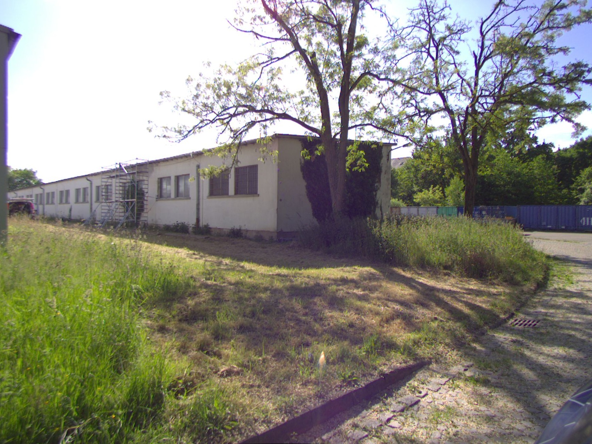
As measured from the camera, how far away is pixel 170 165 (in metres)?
22.3

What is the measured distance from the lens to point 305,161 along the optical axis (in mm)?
17064

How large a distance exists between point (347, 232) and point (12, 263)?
32.7ft

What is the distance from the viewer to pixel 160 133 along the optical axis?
493 inches

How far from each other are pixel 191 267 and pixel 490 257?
24.3 feet

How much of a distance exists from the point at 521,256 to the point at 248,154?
38.0 ft

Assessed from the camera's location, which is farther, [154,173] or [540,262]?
[154,173]

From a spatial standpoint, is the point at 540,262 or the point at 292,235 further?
the point at 292,235

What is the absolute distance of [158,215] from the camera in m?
23.4

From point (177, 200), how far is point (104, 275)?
17.2 metres

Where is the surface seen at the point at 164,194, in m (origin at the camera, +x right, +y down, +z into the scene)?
(-8.44, -1.69, 23.21)

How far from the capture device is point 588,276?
10.1m

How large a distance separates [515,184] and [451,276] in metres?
62.5

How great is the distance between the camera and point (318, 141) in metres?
17.6

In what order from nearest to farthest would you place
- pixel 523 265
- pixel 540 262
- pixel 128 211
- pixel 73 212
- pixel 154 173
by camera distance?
pixel 523 265
pixel 540 262
pixel 128 211
pixel 154 173
pixel 73 212

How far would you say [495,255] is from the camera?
361 inches

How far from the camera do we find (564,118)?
771 inches

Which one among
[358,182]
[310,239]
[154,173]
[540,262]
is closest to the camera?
[540,262]

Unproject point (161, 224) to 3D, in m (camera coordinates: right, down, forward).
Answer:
(-8.62, 0.18, 23.25)

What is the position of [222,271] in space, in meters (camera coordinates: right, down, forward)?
(-1.67, 1.08, 8.31)

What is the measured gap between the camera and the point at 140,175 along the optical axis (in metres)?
25.3

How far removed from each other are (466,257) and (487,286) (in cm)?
140

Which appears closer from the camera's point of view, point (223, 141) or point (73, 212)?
point (223, 141)
